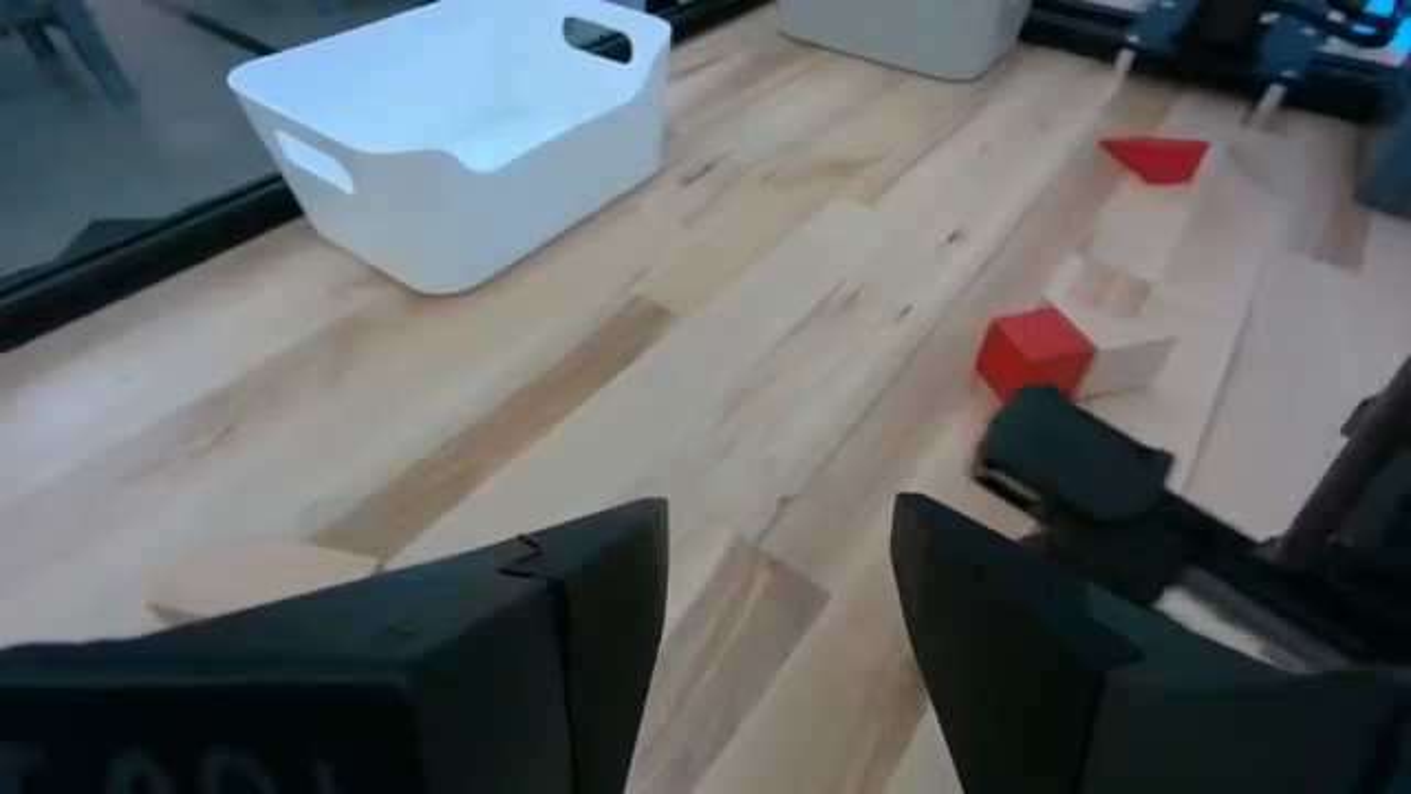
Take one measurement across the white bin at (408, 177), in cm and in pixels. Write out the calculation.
True size ≈ 20.7 cm
Edges: (295, 195), (665, 77)
Size in the image = √((665 - 295)² + (195 - 77)²) = 388 px
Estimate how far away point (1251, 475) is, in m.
0.289
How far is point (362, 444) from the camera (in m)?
0.292
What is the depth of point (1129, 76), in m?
0.569
